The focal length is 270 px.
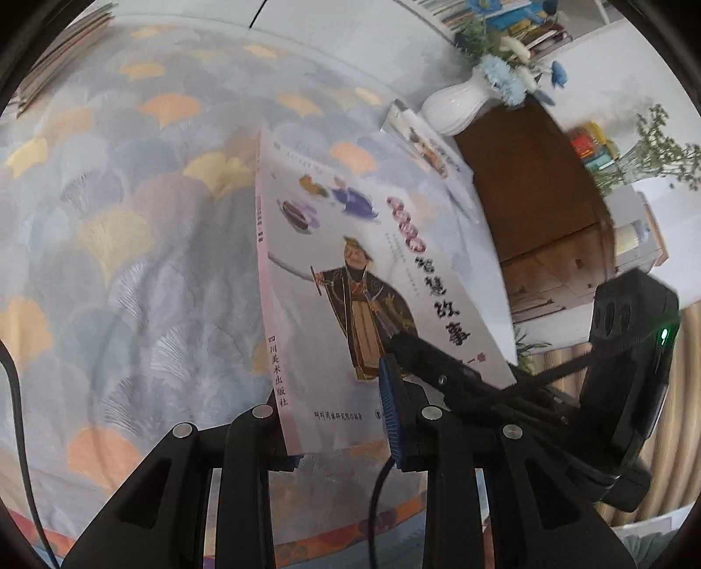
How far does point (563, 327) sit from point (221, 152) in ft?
5.17

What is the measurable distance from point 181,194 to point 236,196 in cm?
4.1

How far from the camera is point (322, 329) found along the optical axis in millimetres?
120

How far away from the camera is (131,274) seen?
11.8 cm

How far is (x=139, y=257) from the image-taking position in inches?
4.83

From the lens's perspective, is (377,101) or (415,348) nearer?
(415,348)

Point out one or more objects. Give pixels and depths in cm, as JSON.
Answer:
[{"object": "thin white book", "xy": [351, 272], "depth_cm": 14.5}, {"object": "brown cabinet", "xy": [539, 188], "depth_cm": 35.5}, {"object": "patterned tablecloth", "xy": [132, 219], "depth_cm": 12.3}]

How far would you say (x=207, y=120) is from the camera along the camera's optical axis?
17.2cm

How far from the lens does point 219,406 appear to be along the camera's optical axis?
0.423 feet

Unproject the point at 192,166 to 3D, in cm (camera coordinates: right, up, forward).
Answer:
(-11.2, 9.1, 15.7)

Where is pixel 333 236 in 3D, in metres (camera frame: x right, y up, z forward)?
(-0.008, 0.031, 0.149)

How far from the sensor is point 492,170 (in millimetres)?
434

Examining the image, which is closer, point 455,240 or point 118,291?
point 118,291

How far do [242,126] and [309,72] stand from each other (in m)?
0.18

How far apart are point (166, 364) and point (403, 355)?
129mm

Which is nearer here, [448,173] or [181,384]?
[181,384]

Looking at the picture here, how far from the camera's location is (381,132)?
0.31 m

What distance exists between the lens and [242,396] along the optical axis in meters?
0.14
